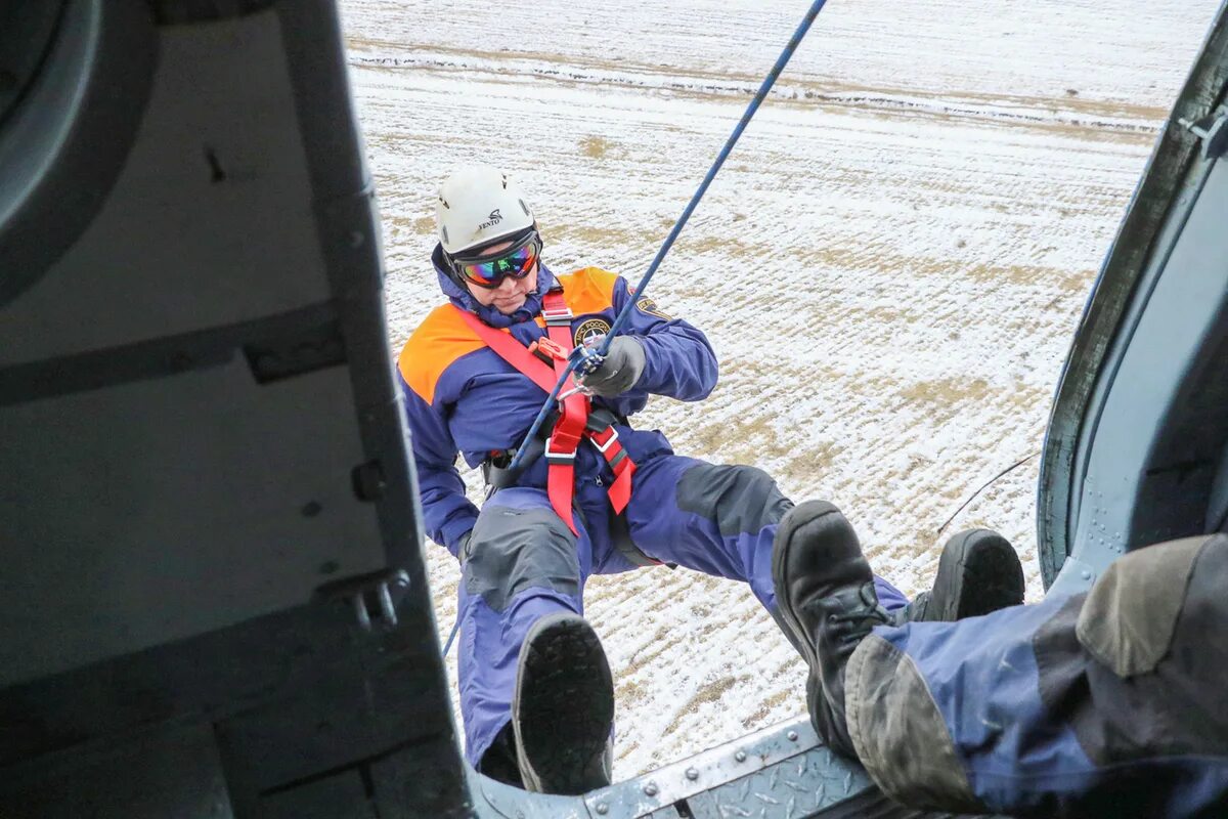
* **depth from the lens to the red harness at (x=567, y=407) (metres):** 3.493
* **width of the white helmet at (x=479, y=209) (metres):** 0.207
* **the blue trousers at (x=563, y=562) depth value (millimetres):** 3233
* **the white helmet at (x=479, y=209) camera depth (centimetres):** 349.0
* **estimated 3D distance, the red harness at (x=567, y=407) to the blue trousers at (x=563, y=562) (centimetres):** 41.7
